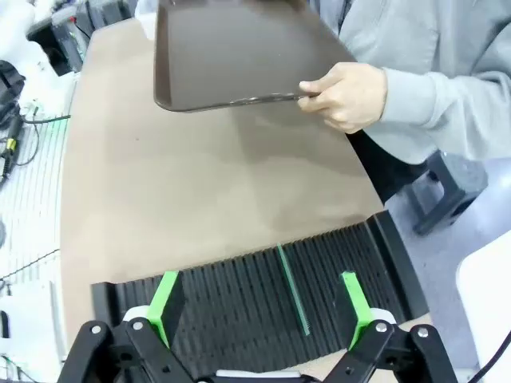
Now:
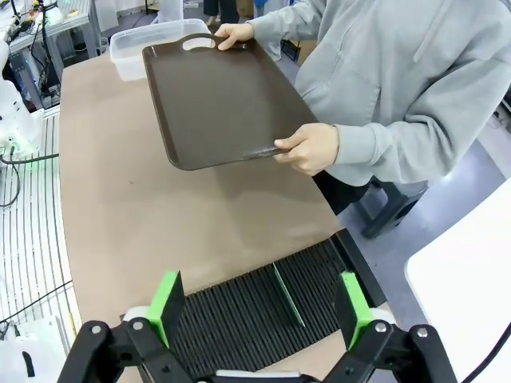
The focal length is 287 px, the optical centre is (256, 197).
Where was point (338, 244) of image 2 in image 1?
[375, 231]
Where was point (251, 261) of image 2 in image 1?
[261, 240]
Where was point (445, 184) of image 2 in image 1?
[505, 185]
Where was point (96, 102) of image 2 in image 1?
[119, 60]
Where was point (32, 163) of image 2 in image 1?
[54, 124]
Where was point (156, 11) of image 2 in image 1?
out of view
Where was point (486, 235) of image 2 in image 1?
out of view
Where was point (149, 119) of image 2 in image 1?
hidden
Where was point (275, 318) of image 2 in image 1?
[277, 318]
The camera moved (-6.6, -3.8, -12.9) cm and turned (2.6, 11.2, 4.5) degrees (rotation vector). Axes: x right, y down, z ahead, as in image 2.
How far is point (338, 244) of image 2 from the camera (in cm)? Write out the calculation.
Match in image 1: (375, 231)
Lens distortion: too large to triangulate
Depth by eye ≈ 58.1 cm
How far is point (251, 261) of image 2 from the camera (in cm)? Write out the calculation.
Match in image 1: (261, 240)
Lens distortion: small
Without the rotation = (261, 240) rotated by (-2.6, -11.2, -4.5) degrees = (208, 256)
Disparity in x = 208 − 251 = -43 px
Pixels from centre = 208 − 256 = -48 px
Depth = (focal length × move right − pixels from centre × move ahead) / disparity = (287 × (-6.6) − (-48) × (-12.9)) / (-43) = (-1894.2 − 619.2) / (-43) = -2513.4 / (-43) = 58.5 cm
